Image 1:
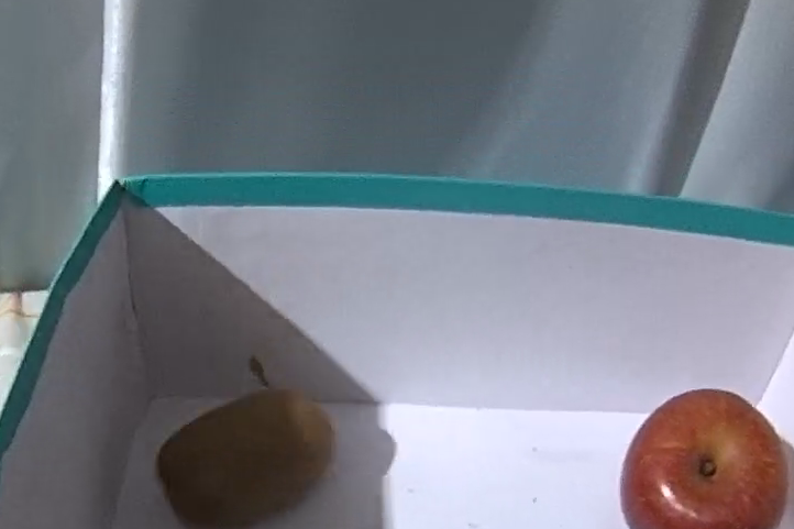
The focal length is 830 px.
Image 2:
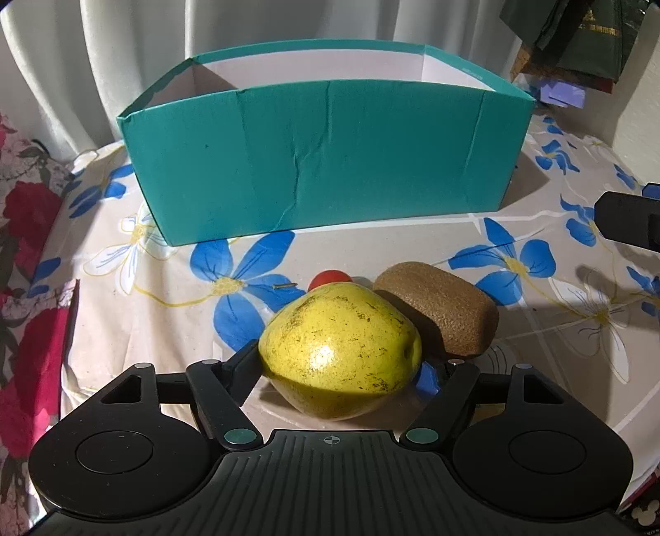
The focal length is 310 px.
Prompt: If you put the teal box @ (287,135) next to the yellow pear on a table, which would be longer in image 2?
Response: the teal box

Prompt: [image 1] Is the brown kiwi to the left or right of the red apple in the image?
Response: left

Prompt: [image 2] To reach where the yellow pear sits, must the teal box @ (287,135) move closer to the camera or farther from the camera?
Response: closer

